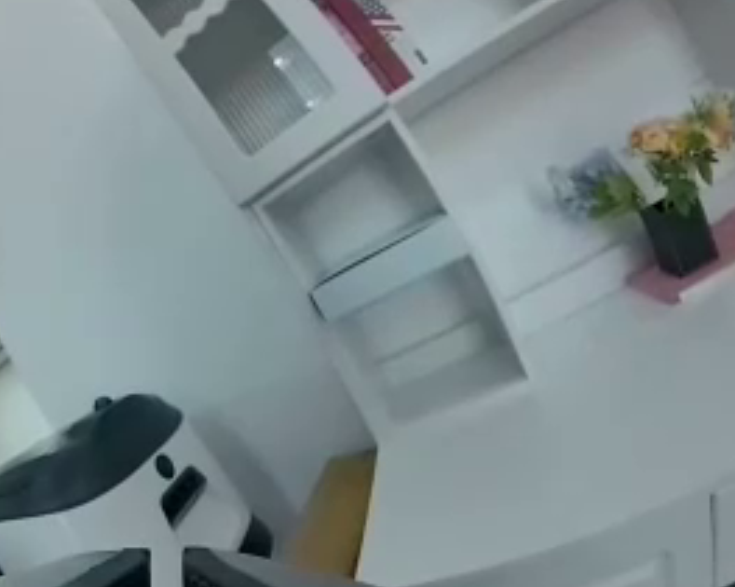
So how far away from us is the spot at pixel (191,524) in this picture in millimetres?

730 millimetres from the camera.

I'd like to know which is nearer the camera: the spot at pixel (197,135) or the spot at pixel (90,294).

The spot at pixel (197,135) is in front.

Depth reading at the spot at pixel (74,129) in millimetres?

It's about 1008 millimetres away.

depth from camera for the spot at pixel (141,127)
I need it in millimetres.

About 998 millimetres from the camera.

Answer this for the image: the spot at pixel (71,183) closer to the camera than the spot at pixel (412,155)?

no

